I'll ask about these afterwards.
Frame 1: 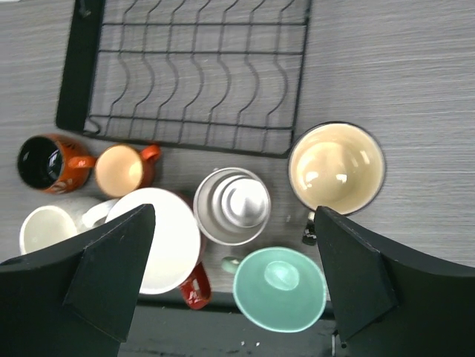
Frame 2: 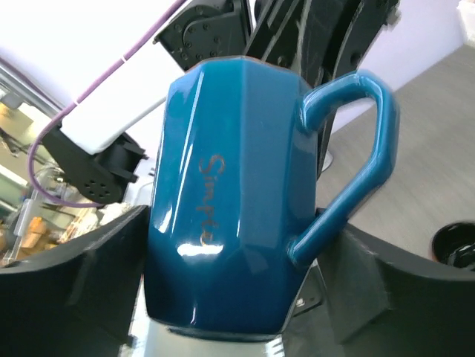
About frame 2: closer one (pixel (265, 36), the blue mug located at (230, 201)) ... the blue mug located at (230, 201)
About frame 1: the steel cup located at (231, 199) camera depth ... 34.4 cm
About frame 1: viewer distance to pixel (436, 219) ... 32.3 cm
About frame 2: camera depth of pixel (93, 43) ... 60.4 cm
